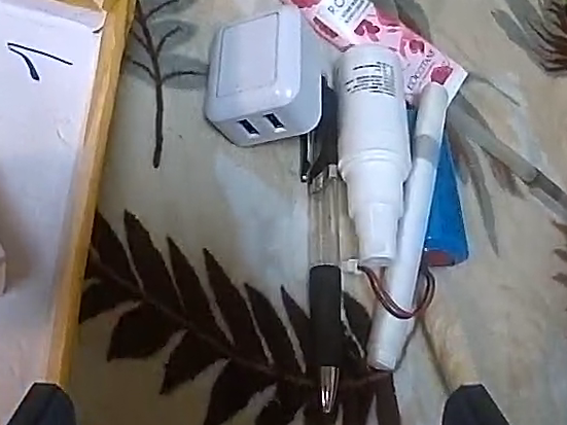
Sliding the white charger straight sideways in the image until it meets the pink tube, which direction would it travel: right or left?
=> Right
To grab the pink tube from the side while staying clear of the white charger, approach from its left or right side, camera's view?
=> Right
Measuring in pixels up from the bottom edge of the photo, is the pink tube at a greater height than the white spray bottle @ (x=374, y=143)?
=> Yes
